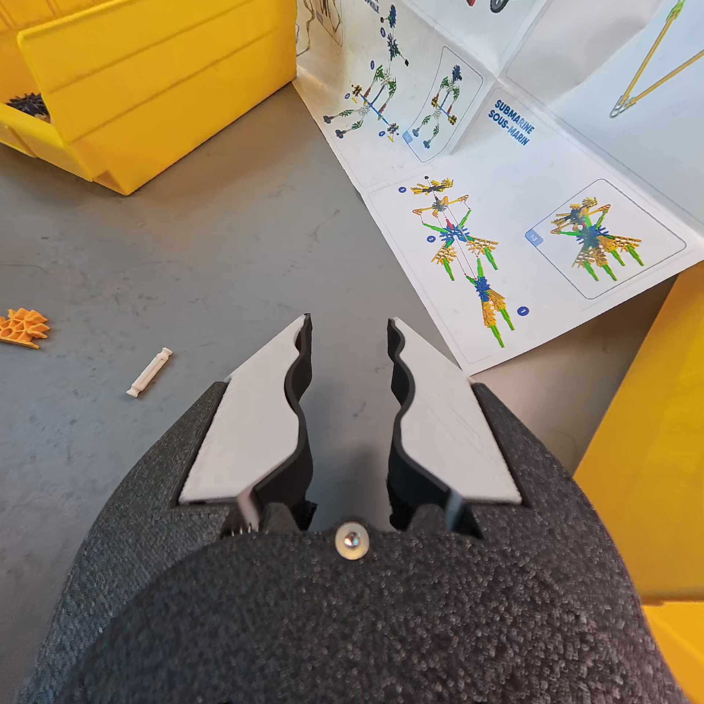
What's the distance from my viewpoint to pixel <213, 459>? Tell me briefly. Approximately 7.0 cm.
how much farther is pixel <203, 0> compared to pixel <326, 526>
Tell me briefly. Roughly 7.8 cm farther from the camera.
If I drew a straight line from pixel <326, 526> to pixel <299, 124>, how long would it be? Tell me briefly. Looks like 37.3 cm.
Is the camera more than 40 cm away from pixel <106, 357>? no
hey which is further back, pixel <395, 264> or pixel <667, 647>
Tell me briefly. Pixel <395, 264>, I'd say.
